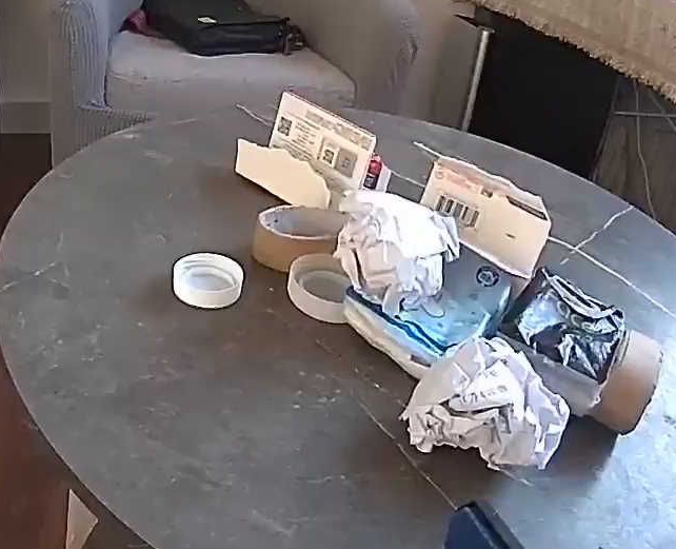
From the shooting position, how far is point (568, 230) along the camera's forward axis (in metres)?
0.437

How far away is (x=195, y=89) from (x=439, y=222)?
960mm

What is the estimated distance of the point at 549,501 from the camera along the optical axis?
8.79 inches

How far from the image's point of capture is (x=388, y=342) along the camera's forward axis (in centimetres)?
26.4

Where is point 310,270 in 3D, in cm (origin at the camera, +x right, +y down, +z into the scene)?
(-1.3, -0.2, 30.7)

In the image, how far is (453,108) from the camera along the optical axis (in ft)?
5.812

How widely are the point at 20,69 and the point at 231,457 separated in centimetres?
170.2

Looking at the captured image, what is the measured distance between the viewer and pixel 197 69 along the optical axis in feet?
3.803

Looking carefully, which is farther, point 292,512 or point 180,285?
point 180,285

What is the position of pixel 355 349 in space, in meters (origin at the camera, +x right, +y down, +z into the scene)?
(0.008, 0.031, 0.275)

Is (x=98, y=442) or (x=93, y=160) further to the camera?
(x=93, y=160)

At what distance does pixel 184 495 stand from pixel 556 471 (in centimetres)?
14.3

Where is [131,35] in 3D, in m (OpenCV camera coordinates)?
(-0.442, -0.549, 1.340)

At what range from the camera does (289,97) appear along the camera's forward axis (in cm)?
39.0

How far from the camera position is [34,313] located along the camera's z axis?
0.251 meters

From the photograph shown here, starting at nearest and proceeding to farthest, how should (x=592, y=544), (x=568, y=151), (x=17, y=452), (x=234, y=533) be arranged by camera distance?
(x=234, y=533) < (x=592, y=544) < (x=17, y=452) < (x=568, y=151)

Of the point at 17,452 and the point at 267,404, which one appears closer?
the point at 267,404

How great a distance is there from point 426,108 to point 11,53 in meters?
1.216

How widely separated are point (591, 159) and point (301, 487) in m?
1.854

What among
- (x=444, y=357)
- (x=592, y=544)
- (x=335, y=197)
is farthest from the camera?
(x=335, y=197)

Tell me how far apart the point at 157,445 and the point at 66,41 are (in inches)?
39.63

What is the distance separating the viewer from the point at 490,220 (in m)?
0.319

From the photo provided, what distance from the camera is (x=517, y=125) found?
5.678 feet
